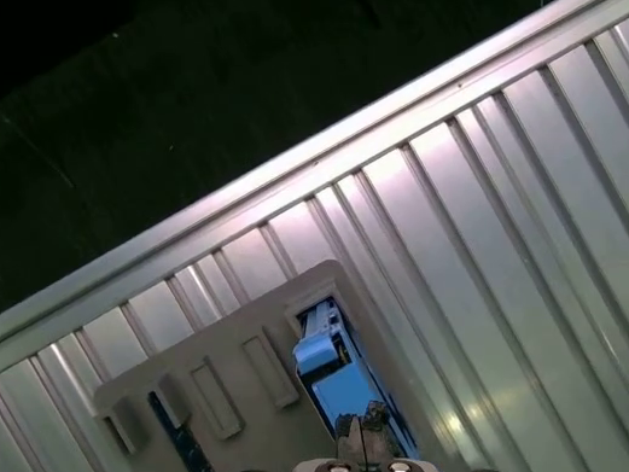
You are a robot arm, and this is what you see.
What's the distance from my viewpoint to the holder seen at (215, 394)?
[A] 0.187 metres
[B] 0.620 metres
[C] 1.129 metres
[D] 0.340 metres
D
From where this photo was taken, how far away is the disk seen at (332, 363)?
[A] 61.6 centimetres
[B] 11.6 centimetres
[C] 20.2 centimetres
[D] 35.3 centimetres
C
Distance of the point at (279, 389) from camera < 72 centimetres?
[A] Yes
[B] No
A
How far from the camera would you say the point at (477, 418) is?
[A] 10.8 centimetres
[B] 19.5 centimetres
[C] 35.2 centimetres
C
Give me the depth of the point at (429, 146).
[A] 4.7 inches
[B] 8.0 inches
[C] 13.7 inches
C
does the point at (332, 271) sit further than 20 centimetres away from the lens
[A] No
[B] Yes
B
